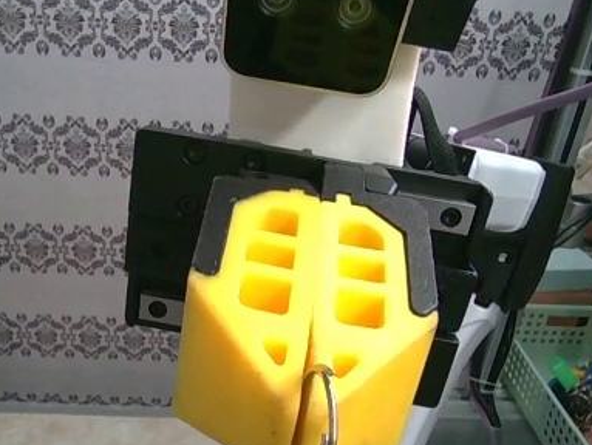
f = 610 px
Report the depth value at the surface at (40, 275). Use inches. around 29.5 in
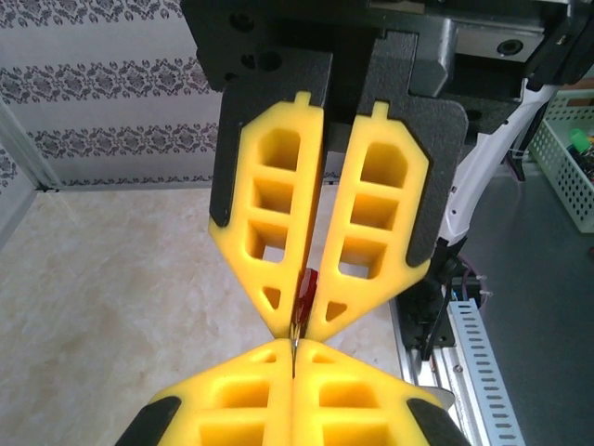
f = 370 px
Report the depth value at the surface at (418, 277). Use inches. around 3.6 in
